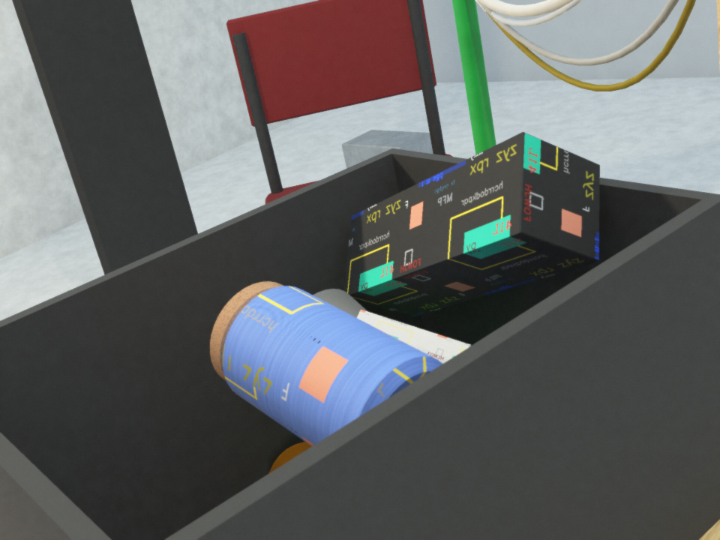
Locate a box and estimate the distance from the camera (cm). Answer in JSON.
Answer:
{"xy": [477, 229], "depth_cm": 57.9}

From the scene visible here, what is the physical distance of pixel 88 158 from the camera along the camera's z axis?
89.86 inches

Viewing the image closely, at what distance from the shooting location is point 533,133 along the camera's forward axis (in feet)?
12.08

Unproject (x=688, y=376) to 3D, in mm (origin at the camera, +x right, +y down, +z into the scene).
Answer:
(195, 63, 550)

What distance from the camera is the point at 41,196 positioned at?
144.61 inches

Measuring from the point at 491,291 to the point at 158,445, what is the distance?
10.37 inches

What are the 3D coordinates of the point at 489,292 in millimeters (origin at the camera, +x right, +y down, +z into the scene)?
(92, 16, 656)

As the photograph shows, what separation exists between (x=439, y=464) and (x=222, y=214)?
317.2 cm

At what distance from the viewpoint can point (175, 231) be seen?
2.50m

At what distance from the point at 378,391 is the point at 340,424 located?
0.090 ft

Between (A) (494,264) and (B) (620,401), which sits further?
(A) (494,264)

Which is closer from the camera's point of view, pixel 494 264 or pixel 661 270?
pixel 661 270

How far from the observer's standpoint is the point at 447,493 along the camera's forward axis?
0.43 meters

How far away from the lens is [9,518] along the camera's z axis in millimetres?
471

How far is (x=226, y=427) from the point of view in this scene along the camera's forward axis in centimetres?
70.1

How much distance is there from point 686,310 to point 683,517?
0.460 feet

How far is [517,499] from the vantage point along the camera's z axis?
1.532 ft

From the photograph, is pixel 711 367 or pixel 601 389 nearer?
pixel 601 389
